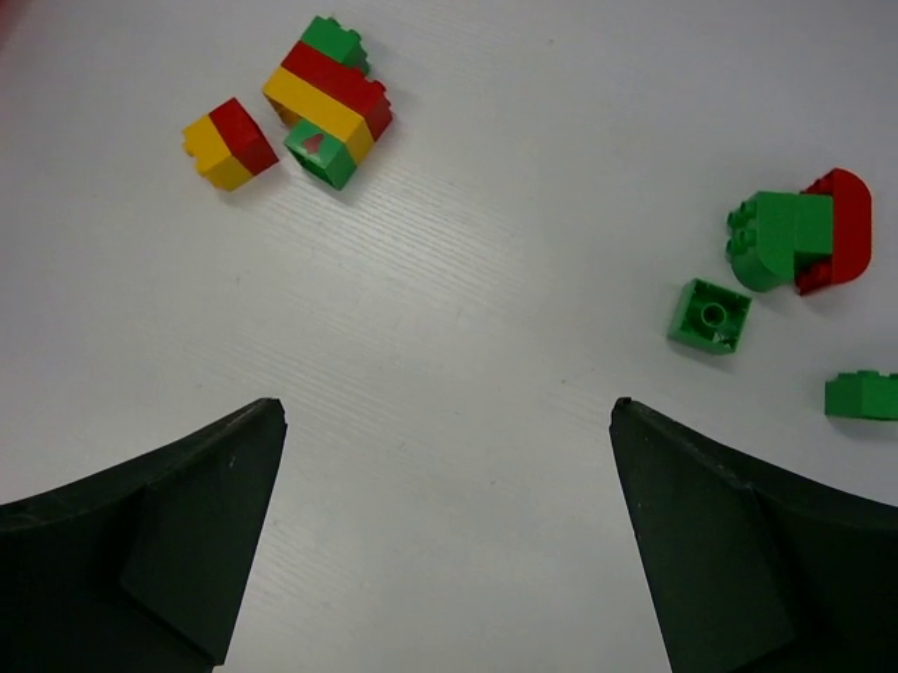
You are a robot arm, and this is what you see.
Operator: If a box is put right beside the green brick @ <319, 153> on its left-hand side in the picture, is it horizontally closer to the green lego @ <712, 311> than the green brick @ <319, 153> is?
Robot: no
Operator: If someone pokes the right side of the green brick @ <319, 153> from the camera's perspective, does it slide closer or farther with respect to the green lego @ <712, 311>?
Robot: farther
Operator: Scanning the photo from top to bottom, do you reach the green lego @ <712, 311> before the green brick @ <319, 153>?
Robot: no
